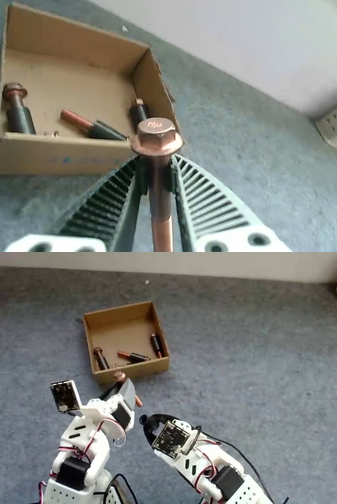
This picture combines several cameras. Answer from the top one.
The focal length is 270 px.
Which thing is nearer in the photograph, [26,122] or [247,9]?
[26,122]

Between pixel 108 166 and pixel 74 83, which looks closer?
pixel 108 166

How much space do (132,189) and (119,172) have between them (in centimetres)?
1.2

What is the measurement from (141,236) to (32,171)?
105mm

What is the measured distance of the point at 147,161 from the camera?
113 mm

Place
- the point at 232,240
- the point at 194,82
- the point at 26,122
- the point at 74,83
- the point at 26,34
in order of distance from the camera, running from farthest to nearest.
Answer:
1. the point at 194,82
2. the point at 74,83
3. the point at 26,34
4. the point at 26,122
5. the point at 232,240

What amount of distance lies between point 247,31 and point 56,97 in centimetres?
35.8

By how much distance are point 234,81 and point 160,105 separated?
28.8 cm

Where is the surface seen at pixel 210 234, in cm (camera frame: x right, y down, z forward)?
(1.3, 3.3, 8.2)

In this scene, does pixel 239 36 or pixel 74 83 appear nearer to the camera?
pixel 74 83

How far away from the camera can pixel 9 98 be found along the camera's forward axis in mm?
223

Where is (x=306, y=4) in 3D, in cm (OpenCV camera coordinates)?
(23.1, -20.4, 44.7)

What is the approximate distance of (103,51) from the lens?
30.8cm

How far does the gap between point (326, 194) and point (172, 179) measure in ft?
1.49

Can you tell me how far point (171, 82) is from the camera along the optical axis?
40.7 centimetres

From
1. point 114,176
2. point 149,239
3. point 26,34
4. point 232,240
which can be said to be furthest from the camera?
point 26,34

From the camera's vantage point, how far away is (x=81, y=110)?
0.28 meters

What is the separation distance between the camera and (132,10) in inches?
17.21

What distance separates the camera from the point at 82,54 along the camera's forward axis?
301 mm

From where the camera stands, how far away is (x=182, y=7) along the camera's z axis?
43.8cm

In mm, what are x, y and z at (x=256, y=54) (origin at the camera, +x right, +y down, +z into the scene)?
(169, -138, 515)

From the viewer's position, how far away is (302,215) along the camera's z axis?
388mm

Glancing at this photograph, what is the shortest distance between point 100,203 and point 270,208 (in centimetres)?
31.5
